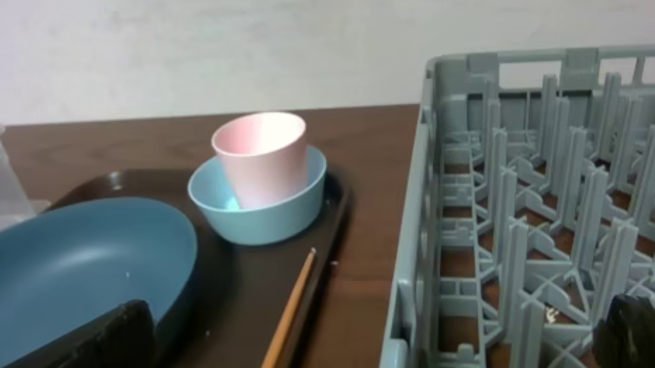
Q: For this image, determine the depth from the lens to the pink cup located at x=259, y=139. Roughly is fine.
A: Depth: 15 in.
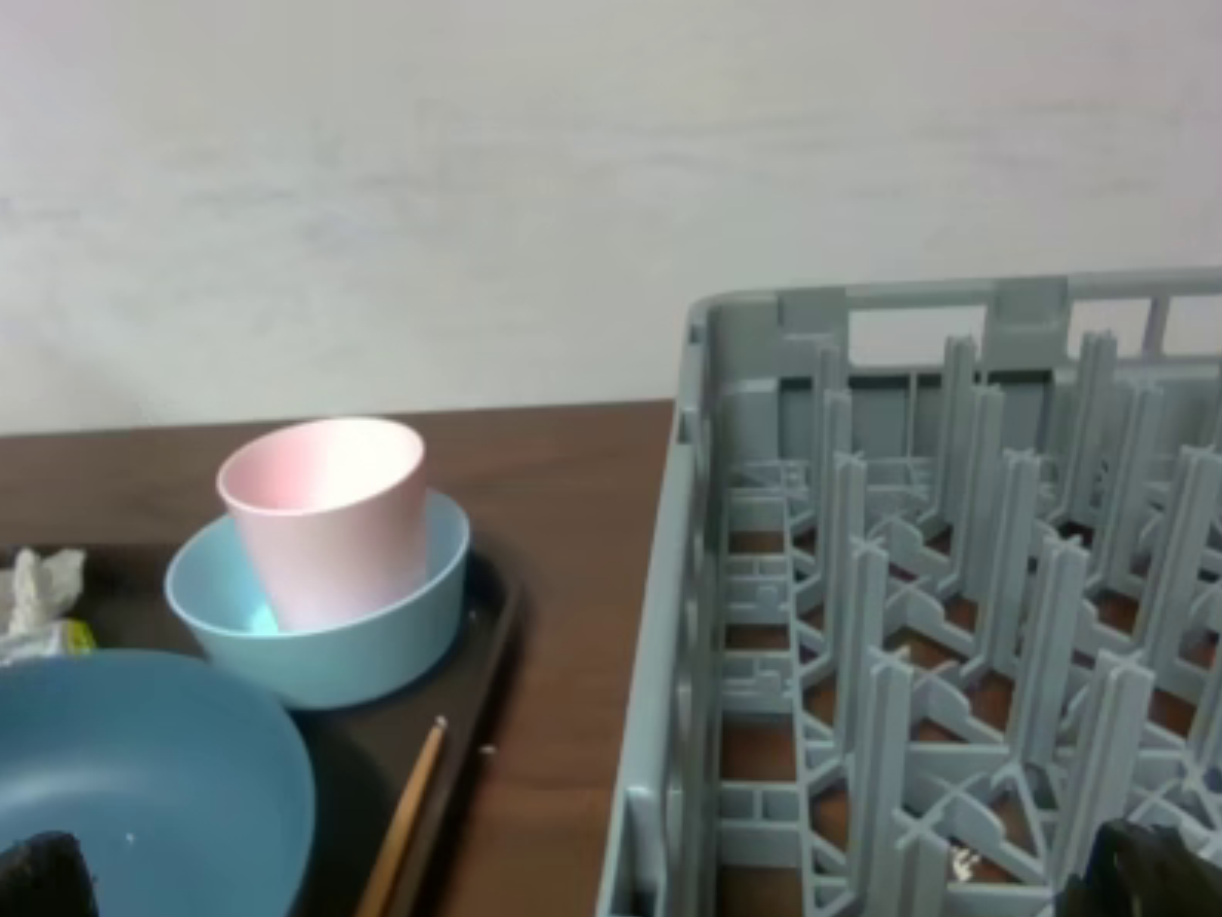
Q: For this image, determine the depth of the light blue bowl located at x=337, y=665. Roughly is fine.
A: Depth: 14 in.
